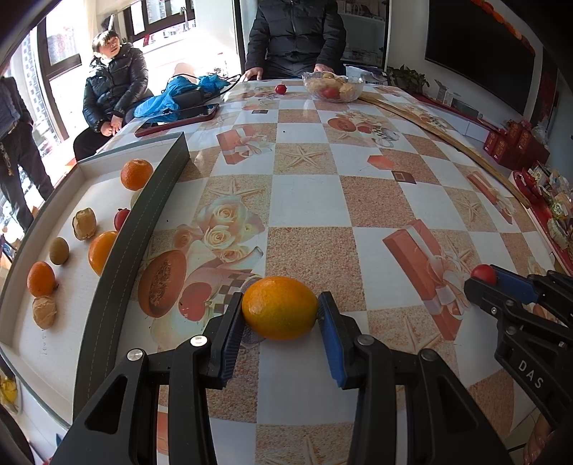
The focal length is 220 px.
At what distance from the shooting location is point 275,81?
47.1 cm

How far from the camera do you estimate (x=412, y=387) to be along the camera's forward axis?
0.055m

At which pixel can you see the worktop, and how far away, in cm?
[308, 200], 17.8 cm

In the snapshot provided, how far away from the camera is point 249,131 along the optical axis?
265 mm

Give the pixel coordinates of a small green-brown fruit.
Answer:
(58, 250)

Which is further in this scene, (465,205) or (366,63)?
(366,63)

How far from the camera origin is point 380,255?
145mm

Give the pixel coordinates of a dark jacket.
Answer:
[295, 36]

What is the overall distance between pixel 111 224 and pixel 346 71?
178.7 centimetres

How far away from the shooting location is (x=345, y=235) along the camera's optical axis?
0.156 metres

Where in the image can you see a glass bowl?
[333,86]

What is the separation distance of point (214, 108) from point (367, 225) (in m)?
0.333

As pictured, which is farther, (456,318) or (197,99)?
(197,99)

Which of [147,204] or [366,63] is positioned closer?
[147,204]

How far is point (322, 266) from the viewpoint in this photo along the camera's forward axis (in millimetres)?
141

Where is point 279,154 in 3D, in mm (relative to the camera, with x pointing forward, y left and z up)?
(224, 2, 96)

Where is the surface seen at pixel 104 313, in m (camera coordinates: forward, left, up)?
(0.097, 0.108, -0.042)

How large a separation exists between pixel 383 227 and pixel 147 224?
0.189 metres

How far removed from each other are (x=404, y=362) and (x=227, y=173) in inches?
8.13

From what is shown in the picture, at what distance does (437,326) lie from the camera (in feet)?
0.361

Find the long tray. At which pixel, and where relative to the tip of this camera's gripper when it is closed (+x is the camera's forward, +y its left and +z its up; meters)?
[118,258], offset (-0.013, 0.108, 0.025)

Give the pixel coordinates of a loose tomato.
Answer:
[280,88]

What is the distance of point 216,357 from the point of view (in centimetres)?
6.8
